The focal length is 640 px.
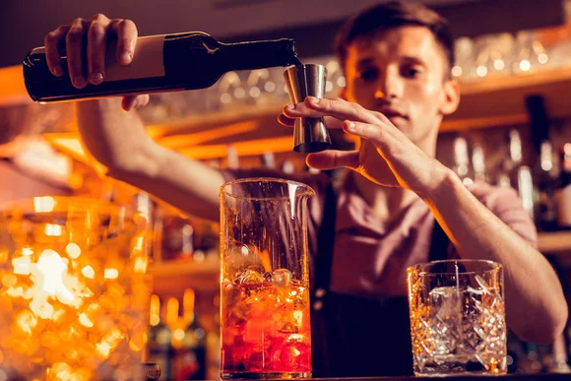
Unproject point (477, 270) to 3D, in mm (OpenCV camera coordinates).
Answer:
(196, 81, 650)

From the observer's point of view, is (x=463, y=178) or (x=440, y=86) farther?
(x=463, y=178)

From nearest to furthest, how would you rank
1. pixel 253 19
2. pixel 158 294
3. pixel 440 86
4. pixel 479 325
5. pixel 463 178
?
pixel 479 325, pixel 440 86, pixel 253 19, pixel 463 178, pixel 158 294

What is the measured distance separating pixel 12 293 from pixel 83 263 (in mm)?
58

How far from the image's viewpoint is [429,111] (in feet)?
4.55

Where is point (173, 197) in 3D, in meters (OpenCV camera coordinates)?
(-0.26, 0.02, 1.46)

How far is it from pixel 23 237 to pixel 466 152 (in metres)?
2.00

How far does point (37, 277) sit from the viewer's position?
48 cm

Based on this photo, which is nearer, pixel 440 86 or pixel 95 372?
pixel 95 372

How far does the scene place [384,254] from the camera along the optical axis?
1354 millimetres

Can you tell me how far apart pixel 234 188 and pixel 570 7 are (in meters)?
1.96

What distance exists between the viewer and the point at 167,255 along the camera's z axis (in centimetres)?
246

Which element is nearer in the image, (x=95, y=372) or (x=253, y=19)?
(x=95, y=372)

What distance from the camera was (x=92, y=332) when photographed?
0.48 meters

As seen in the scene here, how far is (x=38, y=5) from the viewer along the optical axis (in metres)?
1.89

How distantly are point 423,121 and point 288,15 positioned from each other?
63 centimetres

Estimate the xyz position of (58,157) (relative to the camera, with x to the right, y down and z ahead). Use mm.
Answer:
(-1143, -169, 3205)

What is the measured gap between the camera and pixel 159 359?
243 centimetres

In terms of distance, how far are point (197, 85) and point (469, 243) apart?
1.52 feet

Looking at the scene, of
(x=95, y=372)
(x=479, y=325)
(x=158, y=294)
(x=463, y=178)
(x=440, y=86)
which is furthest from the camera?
(x=158, y=294)

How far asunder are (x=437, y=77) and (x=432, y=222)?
333mm

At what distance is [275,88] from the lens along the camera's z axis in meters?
2.34

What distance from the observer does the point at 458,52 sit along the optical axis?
217 cm
